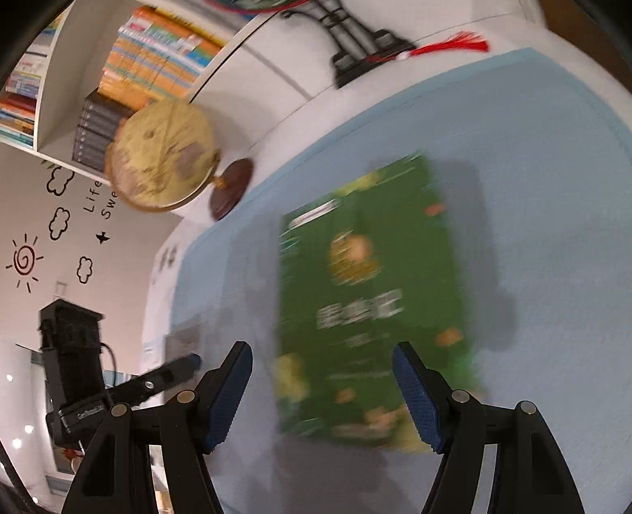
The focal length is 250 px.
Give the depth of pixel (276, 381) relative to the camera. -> I'd say 8.4 inches.
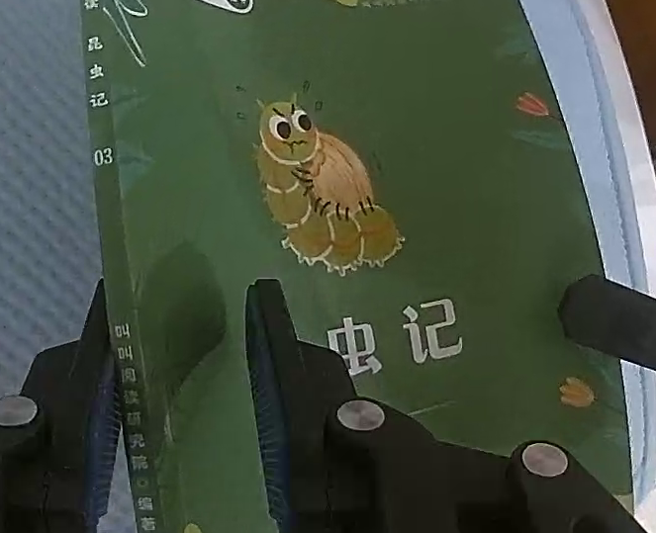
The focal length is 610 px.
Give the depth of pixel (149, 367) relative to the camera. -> I'd say 3.9 inches.
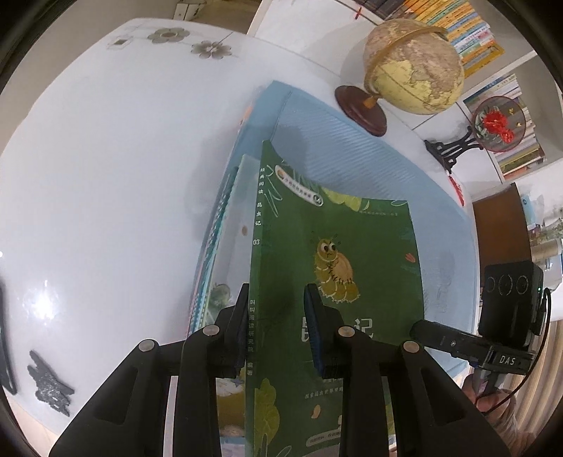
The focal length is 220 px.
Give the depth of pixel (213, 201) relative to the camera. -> I'd say 8.1 inches.
